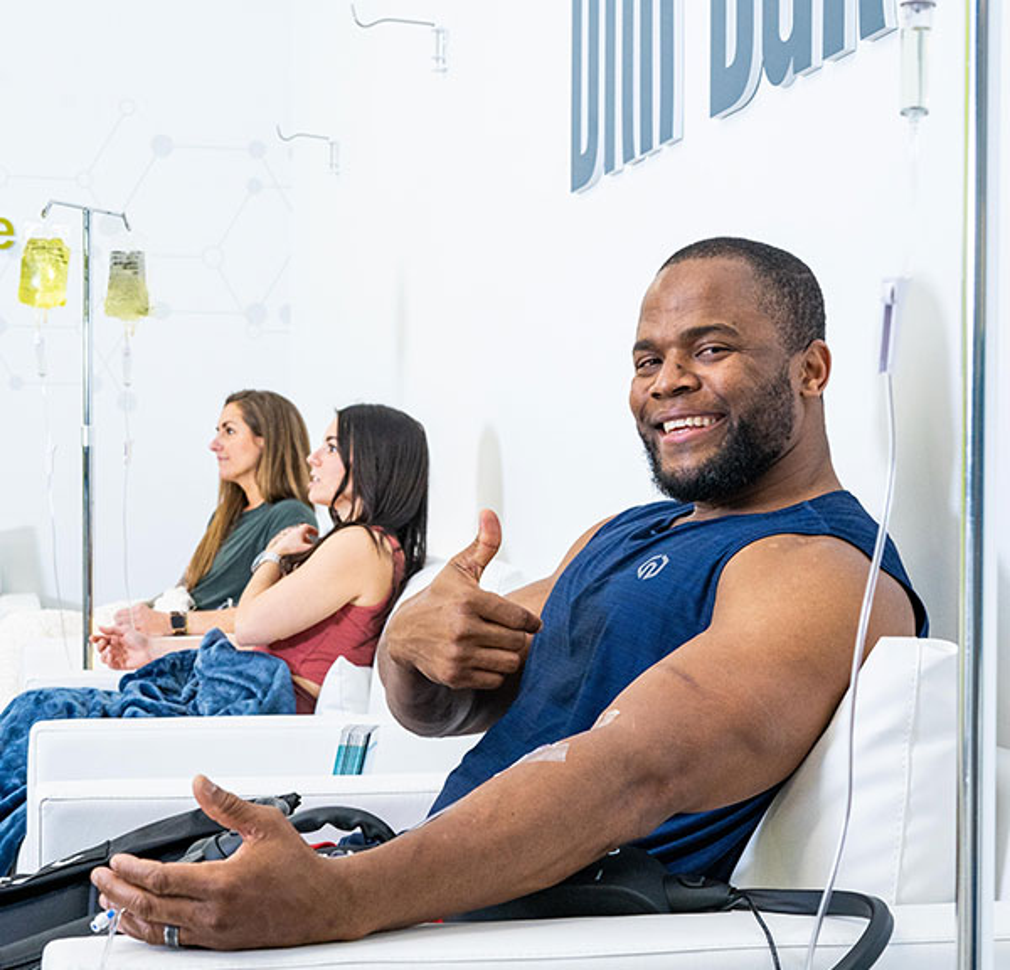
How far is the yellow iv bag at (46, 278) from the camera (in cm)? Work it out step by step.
Edges: (44, 237), (44, 310)
Physical size ≈ 20.0 cm
Apparent size = 310 − 237 = 73 px
Focal length ≈ 1360 px
Distance = focal length × physical size ÷ apparent size = 1360 × 20.0 ÷ 73 = 372.6 cm
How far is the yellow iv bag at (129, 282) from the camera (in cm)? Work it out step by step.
Edges: (126, 250), (126, 322)
Physical size ≈ 19.3 cm
Apparent size = 322 − 250 = 72 px
Distance = focal length × physical size ÷ apparent size = 1360 × 19.3 ÷ 72 = 364.6 cm
